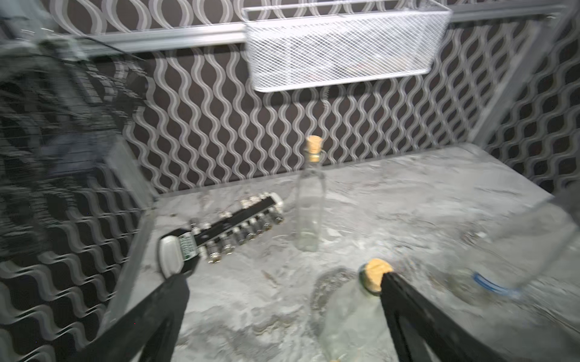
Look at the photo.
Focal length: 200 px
How wide is the tall corked bottle near (311, 187) where the fingers would close on it? Answer in centimetres.
Answer:
5.1 cm
